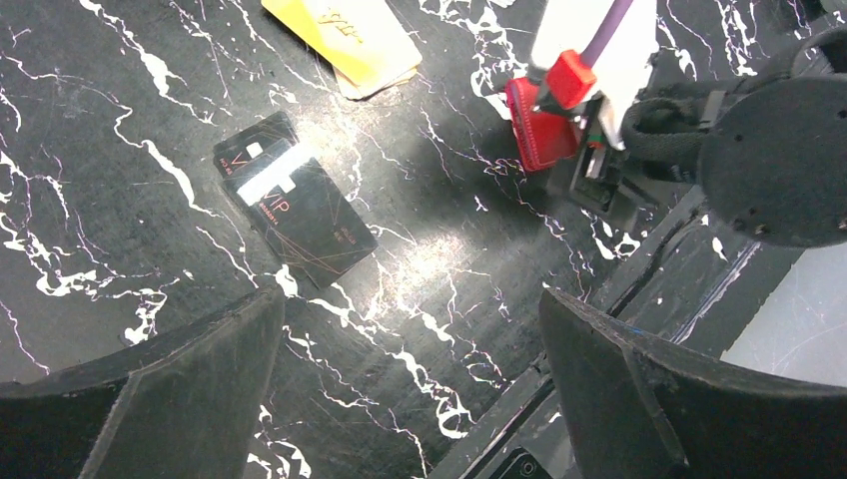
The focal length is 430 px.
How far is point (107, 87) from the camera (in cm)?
27.1
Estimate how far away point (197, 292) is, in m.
0.29
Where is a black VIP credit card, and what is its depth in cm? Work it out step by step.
Location: (310, 225)
Edge pixels: (255, 155), (346, 270)
Size in pixels = √((346 - 255)² + (270 - 155)²) = 147 px
Actual size ≈ 10.1 cm
Distance from the camera = focal length × actual size / size in pixels = 430 × 10.1 / 147 = 29.5 cm
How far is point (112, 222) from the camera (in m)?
0.27
